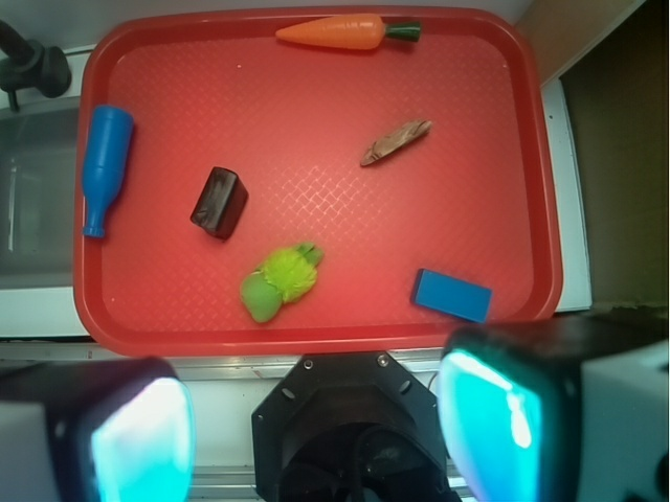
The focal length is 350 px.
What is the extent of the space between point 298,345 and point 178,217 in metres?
0.152

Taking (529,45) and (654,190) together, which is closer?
(654,190)

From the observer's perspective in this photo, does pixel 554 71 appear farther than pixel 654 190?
Yes

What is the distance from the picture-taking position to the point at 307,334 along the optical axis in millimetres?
288

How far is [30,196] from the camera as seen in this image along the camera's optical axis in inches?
11.80

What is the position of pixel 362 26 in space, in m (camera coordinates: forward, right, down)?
(0.296, 0.039, -0.204)

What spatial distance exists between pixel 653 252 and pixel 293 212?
0.289 meters

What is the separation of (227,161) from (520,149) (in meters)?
0.270

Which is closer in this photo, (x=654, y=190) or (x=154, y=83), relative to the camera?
(x=654, y=190)

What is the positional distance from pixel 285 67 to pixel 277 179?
0.107 meters

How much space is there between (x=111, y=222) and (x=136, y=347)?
0.112 m

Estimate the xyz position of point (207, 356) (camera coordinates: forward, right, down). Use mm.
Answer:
(281, -91, 82)

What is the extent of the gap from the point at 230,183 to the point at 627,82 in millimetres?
330

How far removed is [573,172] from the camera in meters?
0.315

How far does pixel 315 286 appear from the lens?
0.298m

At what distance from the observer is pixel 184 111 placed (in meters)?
0.307

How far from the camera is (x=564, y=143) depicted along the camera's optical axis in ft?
1.040

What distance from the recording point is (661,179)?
0.750 feet

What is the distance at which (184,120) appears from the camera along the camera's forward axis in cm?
30.6

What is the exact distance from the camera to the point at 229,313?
0.966ft

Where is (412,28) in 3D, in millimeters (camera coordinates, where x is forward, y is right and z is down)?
(296, 84, -202)
